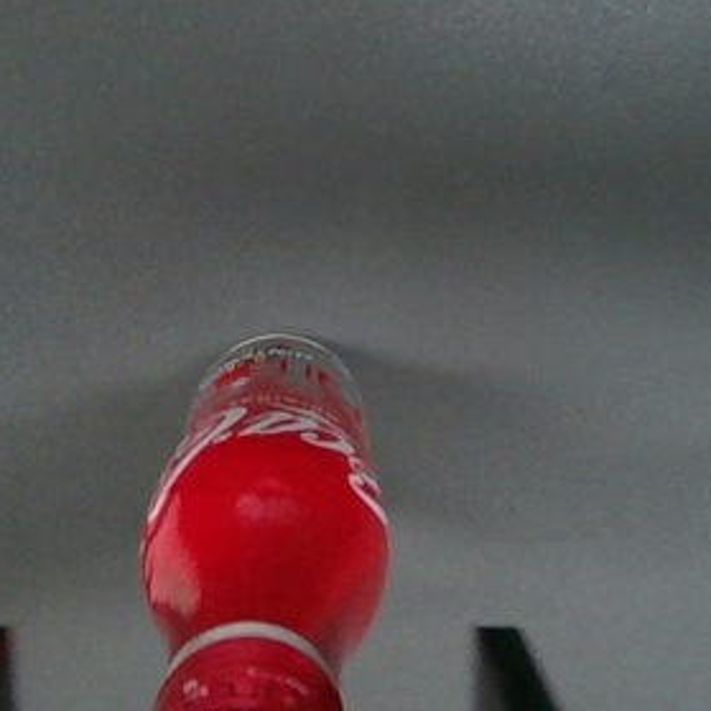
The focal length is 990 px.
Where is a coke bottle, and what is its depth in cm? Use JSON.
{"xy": [263, 567], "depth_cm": 16.4}
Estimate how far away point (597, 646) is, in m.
0.321
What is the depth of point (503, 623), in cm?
31.9
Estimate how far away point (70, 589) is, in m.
0.315
